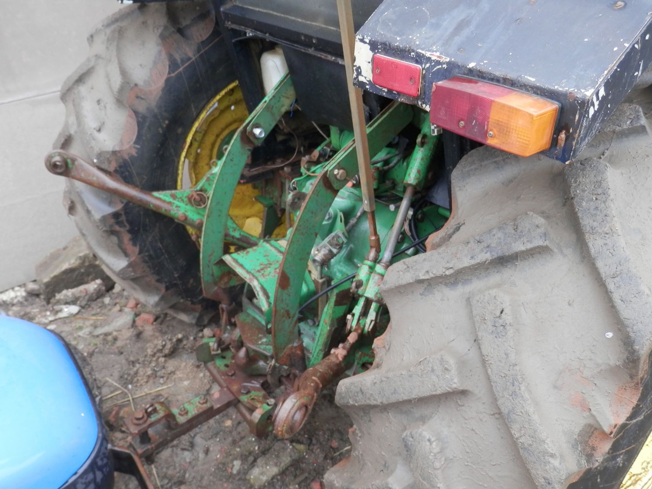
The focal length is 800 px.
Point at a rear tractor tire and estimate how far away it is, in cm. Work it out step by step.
Pixel: (145, 137)
Opposite edges: (133, 294), (157, 4)
Span in pixels = √((157 - 133)² + (294 - 4)²) = 291 px
Actual span ≈ 90.1 cm
Distance from the camera = focal length × actual span / span in pixels = 800 × 90.1 / 291 = 247.7 cm
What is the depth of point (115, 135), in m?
2.434
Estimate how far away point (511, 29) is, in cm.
143.6
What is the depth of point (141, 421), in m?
2.370
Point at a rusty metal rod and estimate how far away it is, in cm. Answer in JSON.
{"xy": [357, 101], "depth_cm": 178.7}
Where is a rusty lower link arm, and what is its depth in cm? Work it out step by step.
Pixel: (125, 191)
Opposite edges: (46, 156), (254, 244)
Span in pixels = √((254 - 46)² + (244 - 156)²) = 226 px
Actual span ≈ 66.0 cm
Distance from the camera = focal length × actual span / span in pixels = 800 × 66.0 / 226 = 233.6 cm
